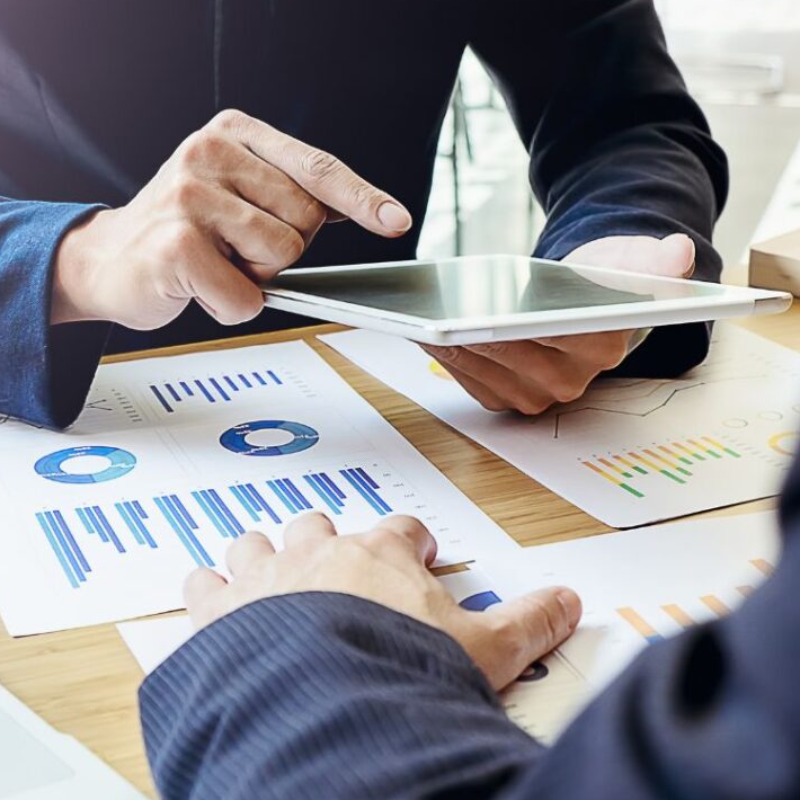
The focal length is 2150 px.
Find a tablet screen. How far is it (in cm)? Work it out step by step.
Position in the image: (480, 290)
Endpoints: (278, 282), (719, 290)
Apparent span = √((719 - 278)² + (290 - 282)²) = 441 px
Actual span ≈ 19.9 cm
Depth = focal length × actual span / apparent span = 2150 × 19.9 / 441 = 97.0 cm
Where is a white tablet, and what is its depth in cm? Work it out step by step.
Position in the image: (505, 301)
Endpoints: (265, 296), (791, 301)
Apparent span = √((791 - 265)² + (301 - 296)²) = 526 px
Actual span ≈ 23.0 cm
Depth = focal length × actual span / apparent span = 2150 × 23.0 / 526 = 94.0 cm
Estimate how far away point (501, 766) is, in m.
0.634
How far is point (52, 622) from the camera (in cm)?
81.6
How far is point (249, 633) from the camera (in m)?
0.688
